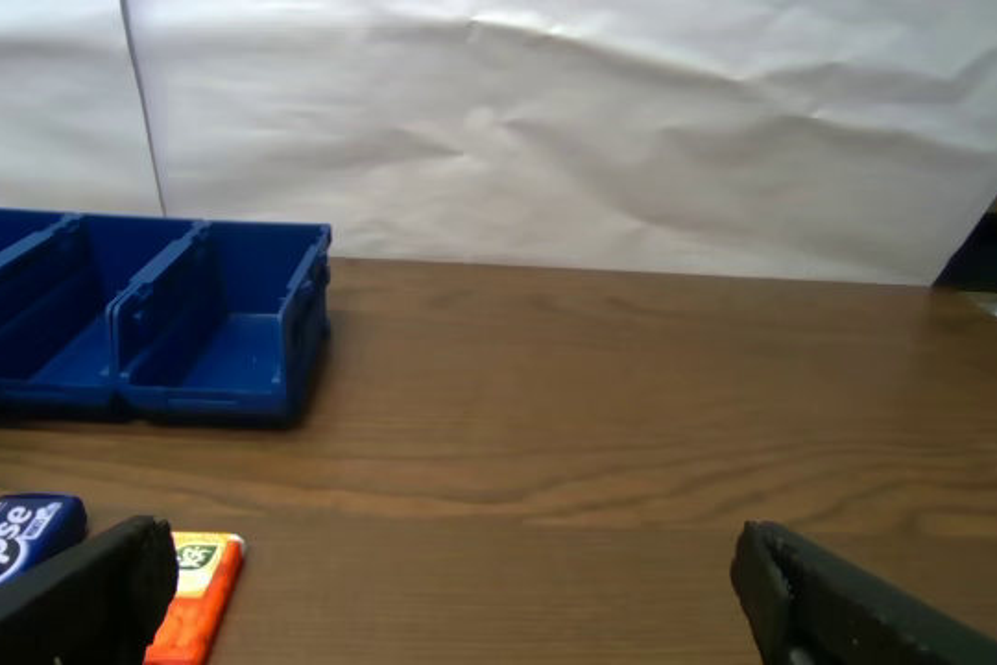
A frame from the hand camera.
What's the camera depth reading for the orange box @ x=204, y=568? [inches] 10.6 in.
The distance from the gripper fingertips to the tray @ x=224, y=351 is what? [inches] 15.3 in.
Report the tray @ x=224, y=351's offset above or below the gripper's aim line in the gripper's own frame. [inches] 5.8 in down.
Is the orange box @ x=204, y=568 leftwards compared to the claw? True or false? True.
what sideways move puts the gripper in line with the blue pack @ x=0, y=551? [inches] 7.9 in to the left.
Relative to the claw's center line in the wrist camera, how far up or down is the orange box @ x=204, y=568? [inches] 5.6 in down.
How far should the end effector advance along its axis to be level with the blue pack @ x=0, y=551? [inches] 4.2 in.
